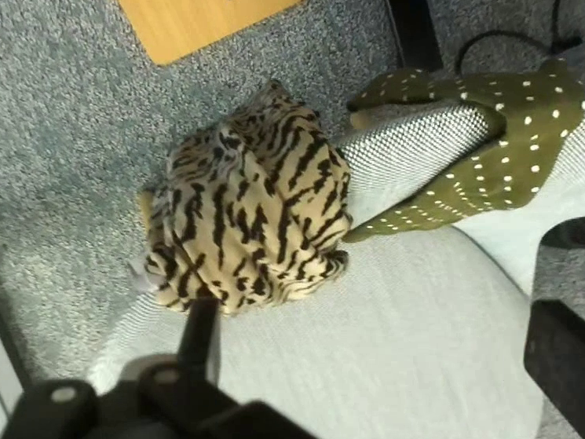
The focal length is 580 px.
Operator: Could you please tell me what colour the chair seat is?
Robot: Light grey
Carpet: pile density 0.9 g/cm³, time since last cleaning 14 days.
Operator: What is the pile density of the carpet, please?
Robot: The carpet's pile density is 0.9 g/cm³.
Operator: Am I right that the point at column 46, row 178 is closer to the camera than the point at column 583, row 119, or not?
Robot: Nope
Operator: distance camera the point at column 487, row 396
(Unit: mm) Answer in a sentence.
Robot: The point at column 487, row 396 is at a depth of 683 millimeters.
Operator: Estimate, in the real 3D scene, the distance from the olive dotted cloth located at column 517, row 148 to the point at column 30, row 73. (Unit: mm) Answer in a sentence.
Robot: The point at column 30, row 73 lies at a distance from the olive dotted cloth located at column 517, row 148 of about 998 millimeters.
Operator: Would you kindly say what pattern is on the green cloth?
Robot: Small white dots
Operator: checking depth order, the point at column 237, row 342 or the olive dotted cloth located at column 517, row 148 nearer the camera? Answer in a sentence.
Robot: Out of the point at column 237, row 342 and the olive dotted cloth located at column 517, row 148, closest to the camera is the olive dotted cloth located at column 517, row 148.
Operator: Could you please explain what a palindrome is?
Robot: A palindrome is a word or phrase that reads the same forwards and backwards.
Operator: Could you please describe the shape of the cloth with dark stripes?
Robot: It is bunched up into a rounded, crumpled heap.
